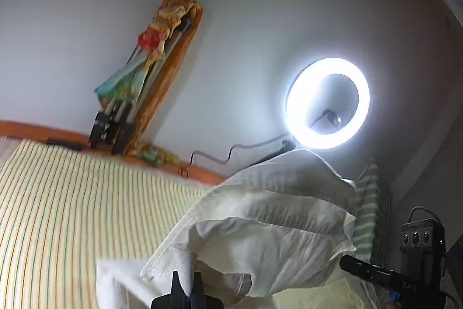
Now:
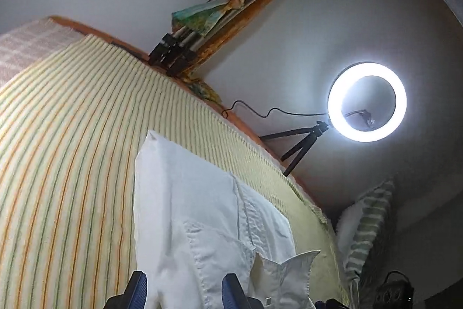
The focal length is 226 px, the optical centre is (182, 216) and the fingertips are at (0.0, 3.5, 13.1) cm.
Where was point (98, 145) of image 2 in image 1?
[56, 288]
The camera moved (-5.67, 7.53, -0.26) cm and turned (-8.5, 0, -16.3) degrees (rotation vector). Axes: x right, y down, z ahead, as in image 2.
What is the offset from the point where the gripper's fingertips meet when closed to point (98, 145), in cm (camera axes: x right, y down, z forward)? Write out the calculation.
Match in image 1: (56, 288)
Lens distortion: too large to triangulate
Depth by eye ≈ 20.8 cm
Right of the camera ≈ -8.5 cm
Down from the camera ≈ -7.2 cm
From the fingertips = (right, down, depth) - fingertips = (-8.5, -7.2, 20.8) - (0.0, 3.5, 13.1) = (-8.5, -10.7, 7.7) cm
Between the fingers? no
